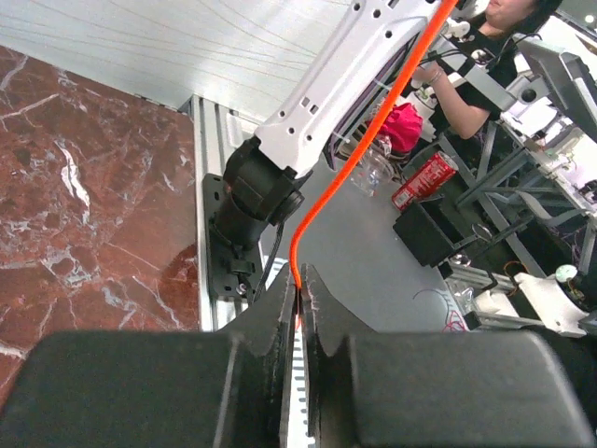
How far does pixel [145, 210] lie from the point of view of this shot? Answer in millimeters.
426 millimeters
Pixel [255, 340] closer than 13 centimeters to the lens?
Yes
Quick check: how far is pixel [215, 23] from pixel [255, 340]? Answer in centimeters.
60.1 centimeters
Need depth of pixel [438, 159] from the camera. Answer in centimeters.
71.5 centimeters
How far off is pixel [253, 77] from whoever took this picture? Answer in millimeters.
642 millimeters
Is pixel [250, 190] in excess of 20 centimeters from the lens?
Yes
